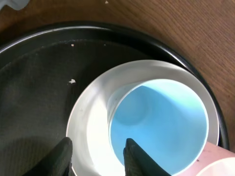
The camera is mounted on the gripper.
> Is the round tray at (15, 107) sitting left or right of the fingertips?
I'm going with left.
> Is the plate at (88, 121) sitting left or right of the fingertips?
I'm going with left.
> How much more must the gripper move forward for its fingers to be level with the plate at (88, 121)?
Looks like 3.6 in.
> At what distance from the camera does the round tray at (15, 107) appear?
Roughly 7.6 in from the viewpoint.
